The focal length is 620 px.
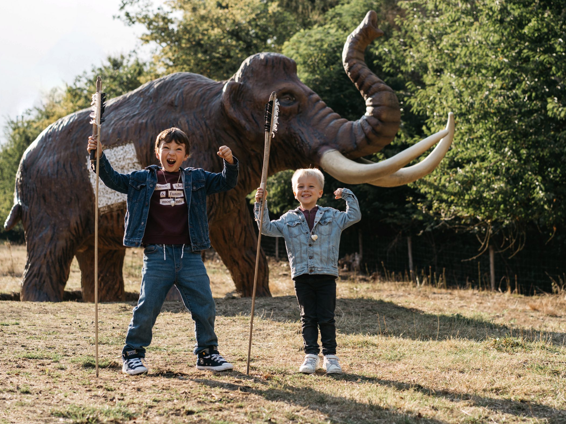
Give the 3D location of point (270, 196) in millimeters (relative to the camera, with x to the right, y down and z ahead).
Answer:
(-310, -391, 15571)

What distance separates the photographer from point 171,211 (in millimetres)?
3882

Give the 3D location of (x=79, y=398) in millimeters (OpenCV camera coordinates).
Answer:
(-1054, 964, 3205)

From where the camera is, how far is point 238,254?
294 inches

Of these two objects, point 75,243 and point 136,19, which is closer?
point 75,243

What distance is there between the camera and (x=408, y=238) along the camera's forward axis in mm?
14402

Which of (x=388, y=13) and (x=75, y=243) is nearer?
(x=75, y=243)

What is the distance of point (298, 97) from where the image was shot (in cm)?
654

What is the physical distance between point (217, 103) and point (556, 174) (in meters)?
6.01

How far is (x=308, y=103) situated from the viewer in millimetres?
6531

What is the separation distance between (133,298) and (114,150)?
2.62m

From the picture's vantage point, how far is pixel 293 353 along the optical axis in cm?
451

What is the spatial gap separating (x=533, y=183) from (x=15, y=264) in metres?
10.2

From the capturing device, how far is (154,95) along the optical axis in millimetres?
7190

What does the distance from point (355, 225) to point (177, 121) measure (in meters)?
11.0

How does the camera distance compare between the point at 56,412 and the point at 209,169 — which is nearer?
the point at 56,412

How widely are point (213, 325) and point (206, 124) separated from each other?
3.10 meters

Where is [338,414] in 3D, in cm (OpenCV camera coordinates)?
(27, 100, 305)

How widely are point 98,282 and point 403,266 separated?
29.8ft

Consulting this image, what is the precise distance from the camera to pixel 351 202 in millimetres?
4062

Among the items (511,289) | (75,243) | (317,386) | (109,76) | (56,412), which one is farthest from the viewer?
(109,76)

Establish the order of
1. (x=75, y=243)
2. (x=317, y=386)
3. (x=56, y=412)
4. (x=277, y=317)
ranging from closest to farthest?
(x=56, y=412) → (x=317, y=386) → (x=277, y=317) → (x=75, y=243)

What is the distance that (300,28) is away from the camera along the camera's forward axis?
19812 mm
